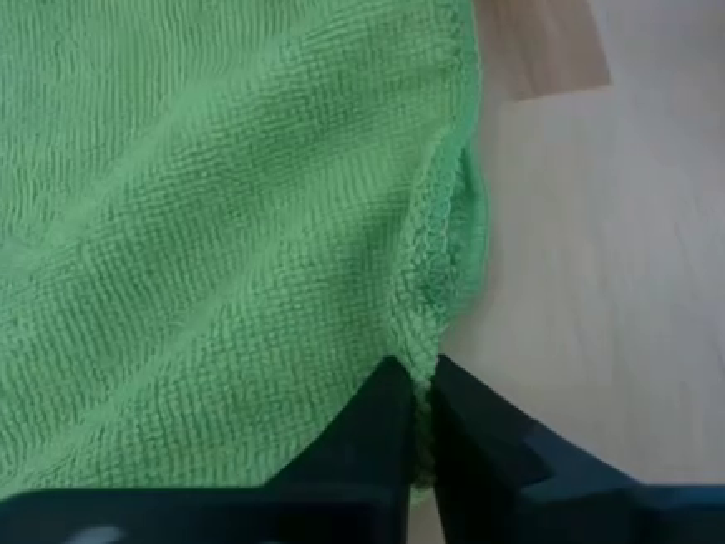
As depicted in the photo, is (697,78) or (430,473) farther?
(697,78)

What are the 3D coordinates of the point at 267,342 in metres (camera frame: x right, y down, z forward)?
(-0.020, 0.015, 0.116)

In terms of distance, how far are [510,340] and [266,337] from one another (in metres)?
0.051

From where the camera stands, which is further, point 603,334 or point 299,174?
point 299,174

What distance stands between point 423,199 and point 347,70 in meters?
0.039

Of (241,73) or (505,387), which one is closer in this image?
(505,387)

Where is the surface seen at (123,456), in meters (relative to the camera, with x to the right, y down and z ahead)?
(-0.052, 0.040, 0.115)

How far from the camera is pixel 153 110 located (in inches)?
5.61

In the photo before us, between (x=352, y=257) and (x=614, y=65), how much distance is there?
0.237 feet

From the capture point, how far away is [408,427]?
7.8 cm

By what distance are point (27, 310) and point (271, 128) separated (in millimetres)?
73

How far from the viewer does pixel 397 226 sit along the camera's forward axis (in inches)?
4.75

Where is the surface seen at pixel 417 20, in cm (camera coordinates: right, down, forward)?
(1.3, -6.0, 13.0)

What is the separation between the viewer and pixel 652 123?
115 millimetres

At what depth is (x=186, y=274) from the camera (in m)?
0.129

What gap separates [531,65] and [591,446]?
83 mm

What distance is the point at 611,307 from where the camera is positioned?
0.352ft

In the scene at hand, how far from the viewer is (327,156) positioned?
13.1 centimetres

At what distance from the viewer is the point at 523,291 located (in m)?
0.111

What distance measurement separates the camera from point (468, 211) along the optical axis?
117 mm

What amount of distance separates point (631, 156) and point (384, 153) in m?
0.054
